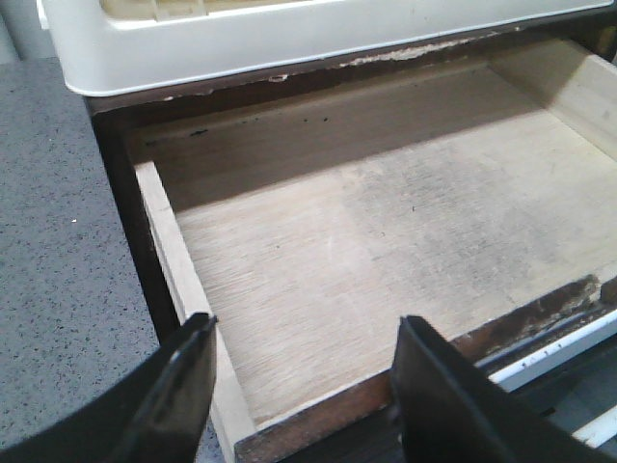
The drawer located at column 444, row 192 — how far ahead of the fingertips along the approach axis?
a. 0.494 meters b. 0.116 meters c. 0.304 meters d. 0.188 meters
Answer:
d
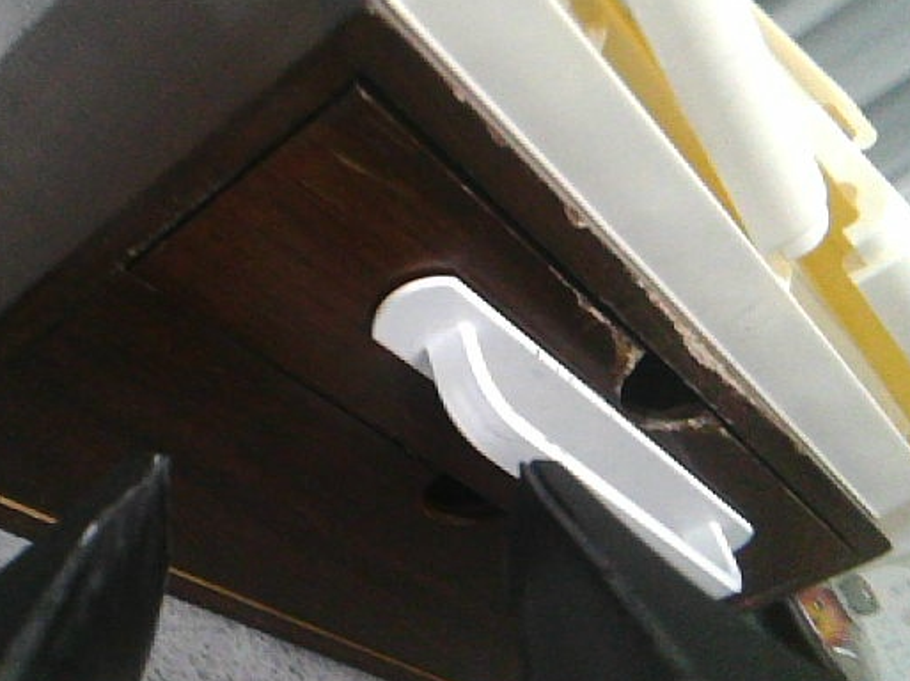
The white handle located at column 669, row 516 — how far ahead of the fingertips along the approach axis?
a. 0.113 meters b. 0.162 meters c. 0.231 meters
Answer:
b
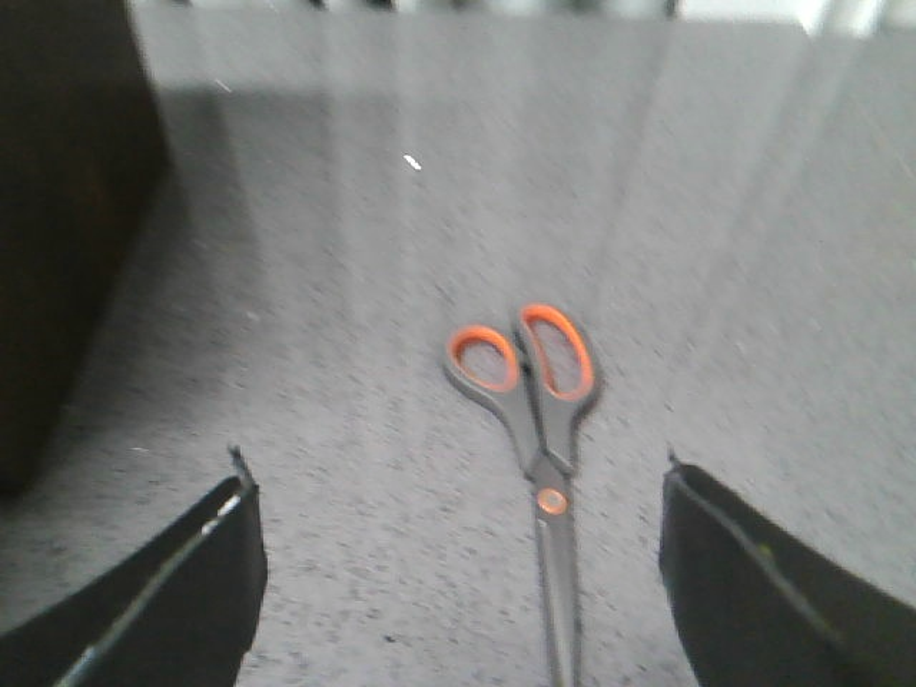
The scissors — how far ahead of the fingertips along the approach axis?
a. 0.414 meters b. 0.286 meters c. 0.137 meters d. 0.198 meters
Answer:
d
